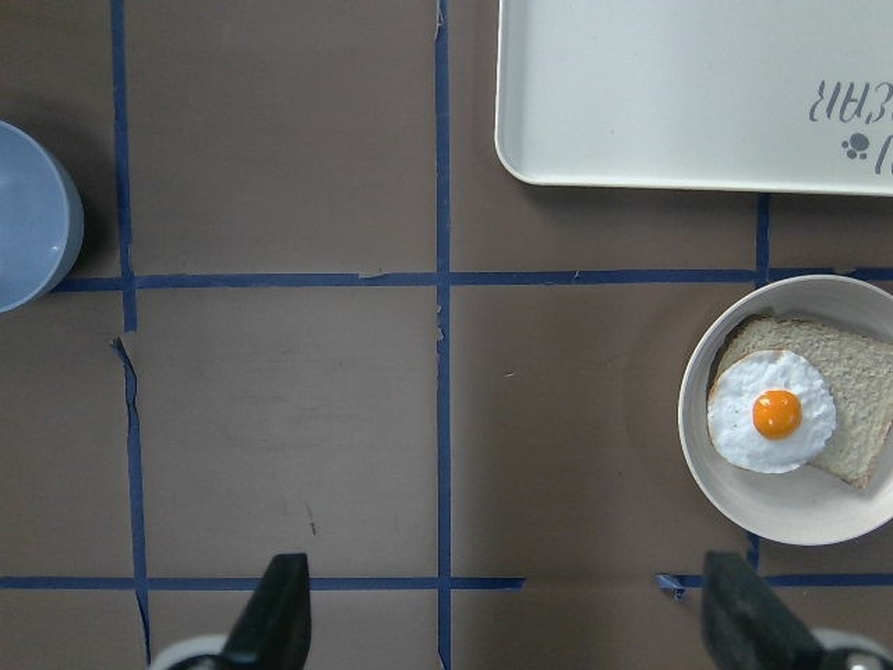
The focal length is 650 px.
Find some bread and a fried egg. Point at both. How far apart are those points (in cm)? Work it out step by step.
Bread: at (854, 363), depth ≈ 47.8 cm
Fried egg: at (770, 404), depth ≈ 46.7 cm
Difference across the image ≈ 7.4 cm
Depth difference = 47.8 - 46.7 = 1.1 cm
Total distance = √(difference across the image² + depth difference²) = √(7.4² + 1.1²) = 7.5 cm
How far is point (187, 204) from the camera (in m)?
0.49
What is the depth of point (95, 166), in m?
0.49
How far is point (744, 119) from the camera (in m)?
0.48
